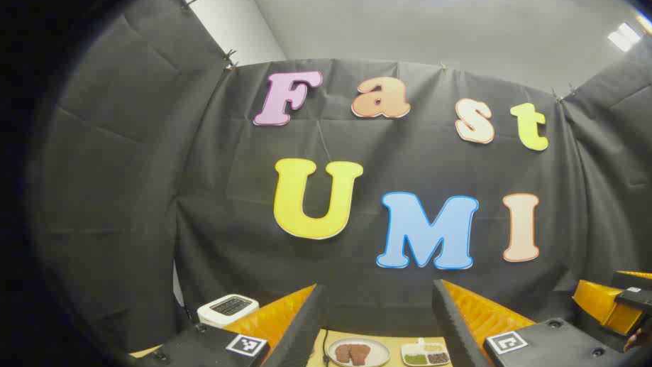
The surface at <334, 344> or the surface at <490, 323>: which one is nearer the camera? surface at <490, 323>
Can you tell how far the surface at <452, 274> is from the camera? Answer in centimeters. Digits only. 69.8
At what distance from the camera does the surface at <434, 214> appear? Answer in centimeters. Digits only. 76.4
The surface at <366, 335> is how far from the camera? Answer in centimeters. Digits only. 72.0
